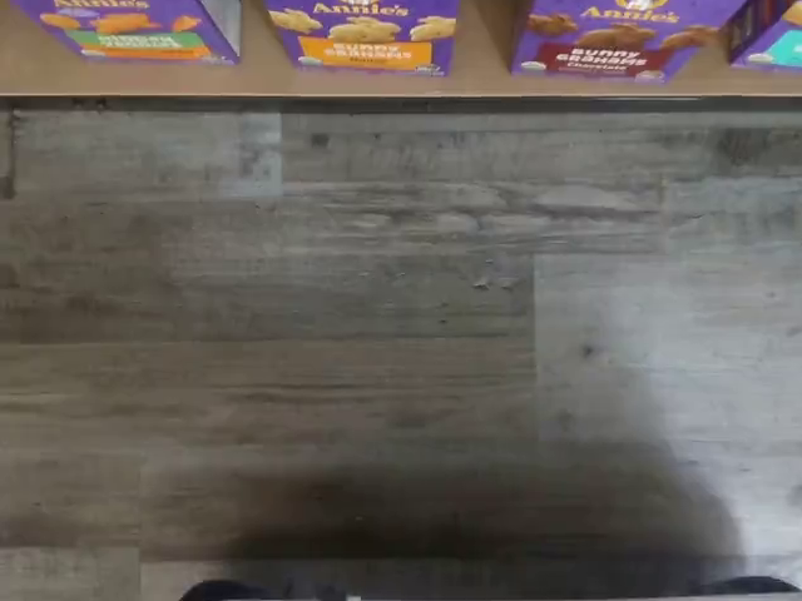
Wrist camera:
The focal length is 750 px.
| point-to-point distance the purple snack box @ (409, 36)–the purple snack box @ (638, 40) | 6.9 inches |
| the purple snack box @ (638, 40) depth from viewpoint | 22.7 inches |
